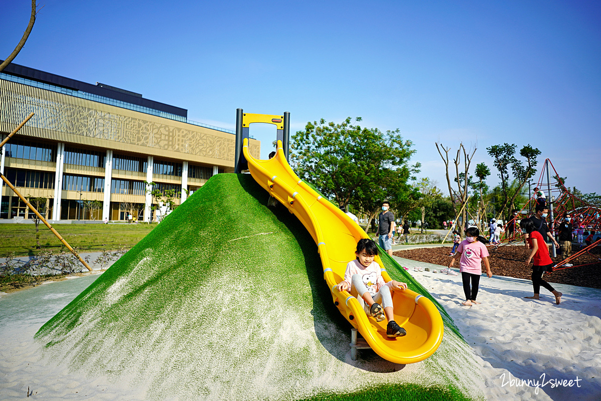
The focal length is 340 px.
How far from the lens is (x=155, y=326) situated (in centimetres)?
450

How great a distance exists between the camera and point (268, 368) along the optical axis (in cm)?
387

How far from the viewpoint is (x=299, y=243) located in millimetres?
5840

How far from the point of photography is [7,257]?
10492 mm

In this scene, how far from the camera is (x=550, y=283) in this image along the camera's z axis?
31.7ft

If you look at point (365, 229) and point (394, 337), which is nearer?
point (394, 337)

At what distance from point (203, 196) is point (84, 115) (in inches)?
1826

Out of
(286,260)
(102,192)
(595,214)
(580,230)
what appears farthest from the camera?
(102,192)

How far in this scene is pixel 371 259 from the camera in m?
4.41

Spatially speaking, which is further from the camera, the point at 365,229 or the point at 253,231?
the point at 365,229

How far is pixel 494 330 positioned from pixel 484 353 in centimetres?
95

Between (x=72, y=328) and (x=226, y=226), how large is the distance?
2734mm

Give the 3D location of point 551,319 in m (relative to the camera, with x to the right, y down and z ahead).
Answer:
(4.41, 2.09, 5.90)

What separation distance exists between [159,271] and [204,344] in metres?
1.82

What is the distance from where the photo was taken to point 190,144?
173ft

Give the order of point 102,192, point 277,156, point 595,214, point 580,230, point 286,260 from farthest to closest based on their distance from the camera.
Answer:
point 102,192 > point 580,230 > point 595,214 > point 277,156 > point 286,260

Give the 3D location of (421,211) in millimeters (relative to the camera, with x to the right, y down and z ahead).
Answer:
(18231, 1616, 50312)

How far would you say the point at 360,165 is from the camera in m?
28.1

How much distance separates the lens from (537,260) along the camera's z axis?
22.9 feet

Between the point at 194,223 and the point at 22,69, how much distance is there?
56274 mm

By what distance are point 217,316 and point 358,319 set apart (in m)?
2.01

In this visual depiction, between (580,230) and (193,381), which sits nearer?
(193,381)

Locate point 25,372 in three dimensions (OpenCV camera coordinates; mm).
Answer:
(-3445, 2151, 4203)
